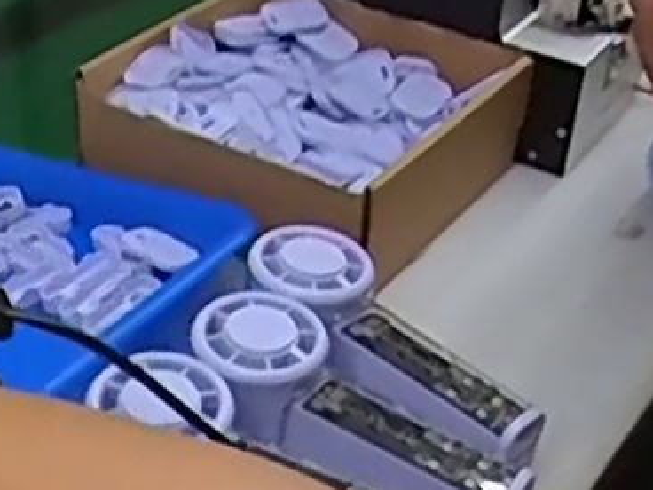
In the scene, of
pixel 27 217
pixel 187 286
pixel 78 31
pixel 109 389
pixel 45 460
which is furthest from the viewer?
pixel 78 31

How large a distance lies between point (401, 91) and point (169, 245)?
20.1cm

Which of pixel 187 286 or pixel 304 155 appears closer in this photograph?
pixel 187 286

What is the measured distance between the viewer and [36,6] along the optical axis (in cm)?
125.8

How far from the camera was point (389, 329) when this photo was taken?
0.551 meters

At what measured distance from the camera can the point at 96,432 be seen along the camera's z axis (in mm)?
318

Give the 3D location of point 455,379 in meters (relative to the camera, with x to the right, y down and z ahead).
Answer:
(0.056, 0.058, 0.531)

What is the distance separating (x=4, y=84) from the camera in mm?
1266

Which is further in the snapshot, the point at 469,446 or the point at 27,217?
the point at 27,217

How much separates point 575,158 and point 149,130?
0.877ft

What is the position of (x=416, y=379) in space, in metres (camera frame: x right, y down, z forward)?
(0.039, 0.058, 0.532)

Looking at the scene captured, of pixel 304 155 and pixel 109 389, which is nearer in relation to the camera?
pixel 109 389

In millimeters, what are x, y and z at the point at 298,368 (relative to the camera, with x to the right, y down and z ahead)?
(-11, 51, 502)

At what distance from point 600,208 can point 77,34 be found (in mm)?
743

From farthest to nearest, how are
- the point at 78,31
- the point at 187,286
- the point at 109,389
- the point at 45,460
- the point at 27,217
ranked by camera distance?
the point at 78,31 > the point at 27,217 > the point at 187,286 > the point at 109,389 > the point at 45,460

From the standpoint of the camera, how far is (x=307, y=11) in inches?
31.07

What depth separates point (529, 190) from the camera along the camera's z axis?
2.551 feet

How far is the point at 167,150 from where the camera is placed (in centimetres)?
66.2

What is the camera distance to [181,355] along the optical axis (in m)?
0.497

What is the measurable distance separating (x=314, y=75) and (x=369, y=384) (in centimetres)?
27.9

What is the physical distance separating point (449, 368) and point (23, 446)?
25.9cm

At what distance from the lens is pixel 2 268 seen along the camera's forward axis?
0.600 metres

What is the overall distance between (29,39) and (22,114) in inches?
3.18
